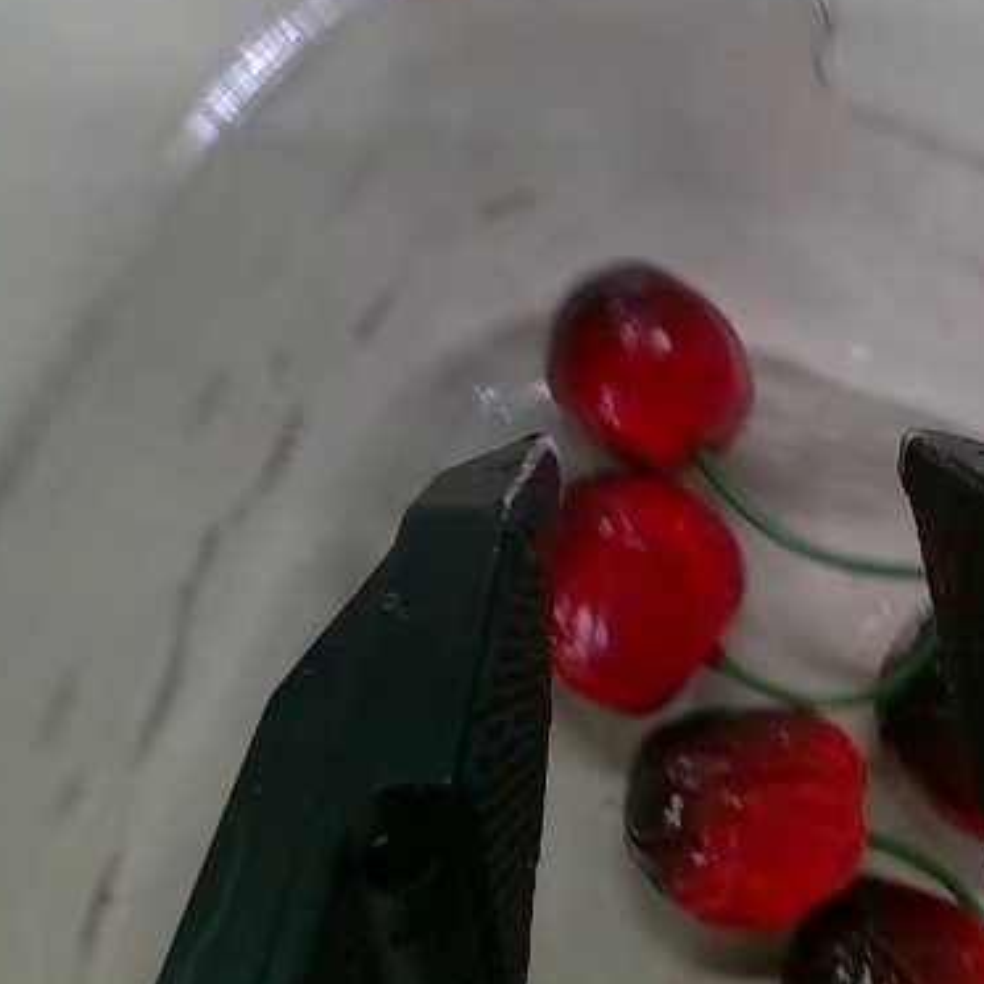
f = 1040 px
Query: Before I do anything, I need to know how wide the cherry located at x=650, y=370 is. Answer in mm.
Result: 32 mm
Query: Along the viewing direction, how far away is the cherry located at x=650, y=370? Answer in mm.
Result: 148 mm
